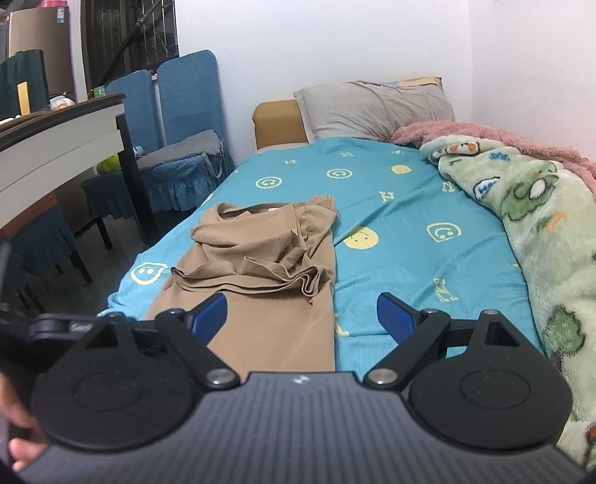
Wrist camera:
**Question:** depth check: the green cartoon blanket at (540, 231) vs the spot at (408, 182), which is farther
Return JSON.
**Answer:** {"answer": "spot at (408, 182)"}

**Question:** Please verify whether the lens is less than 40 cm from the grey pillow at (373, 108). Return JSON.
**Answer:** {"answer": false}

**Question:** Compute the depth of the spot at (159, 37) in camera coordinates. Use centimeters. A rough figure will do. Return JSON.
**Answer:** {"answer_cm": 116}

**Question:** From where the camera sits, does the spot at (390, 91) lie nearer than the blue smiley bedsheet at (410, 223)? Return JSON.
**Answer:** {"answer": false}

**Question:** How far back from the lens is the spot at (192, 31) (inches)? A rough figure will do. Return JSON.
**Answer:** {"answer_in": 43}

